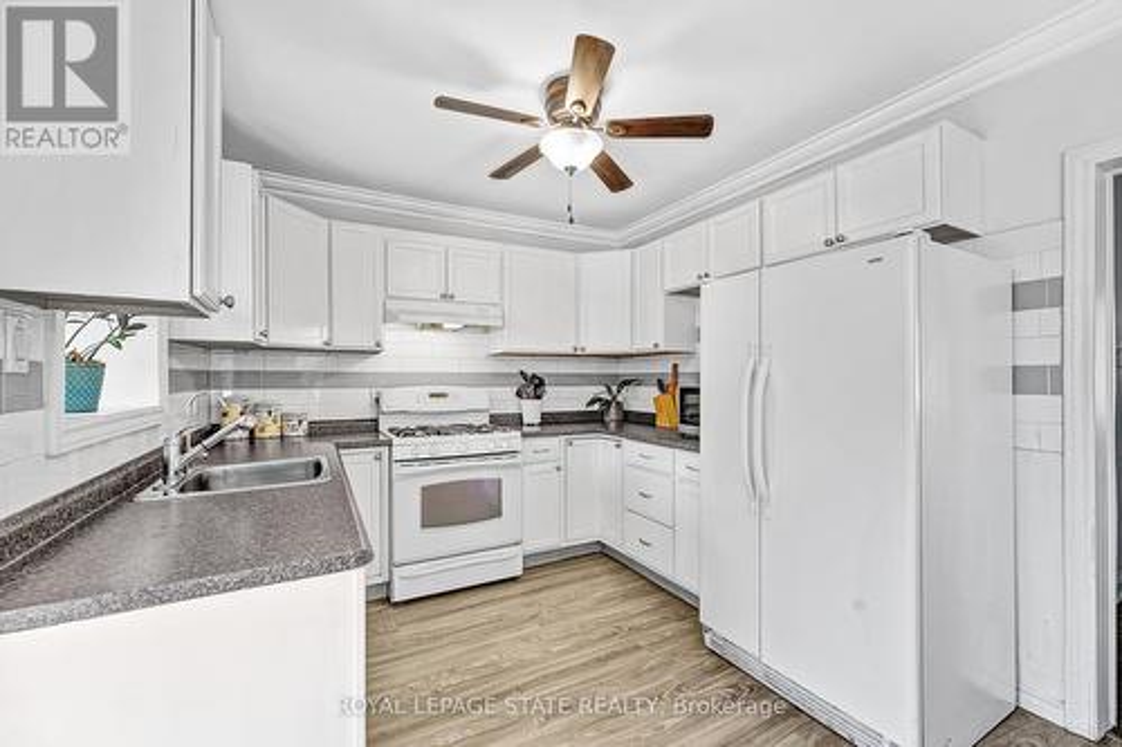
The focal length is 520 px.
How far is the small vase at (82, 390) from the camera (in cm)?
149.1
